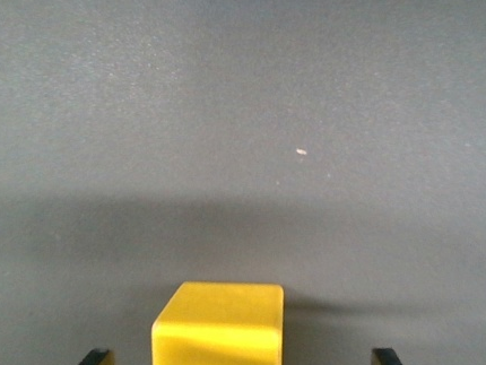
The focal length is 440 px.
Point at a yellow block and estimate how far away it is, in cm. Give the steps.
Position in the image: (218, 331)
Edge pixels: (153, 361), (281, 364)
Apparent size = sqrt((281 - 153)^2 + (364 - 361)^2) = 128 px
Real size ≈ 4.6 cm
Distance = focal length * real size / apparent size = 440 * 4.6 / 128 = 15.8 cm
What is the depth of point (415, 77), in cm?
19.2
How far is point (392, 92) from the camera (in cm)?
19.3
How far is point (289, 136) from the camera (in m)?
0.198
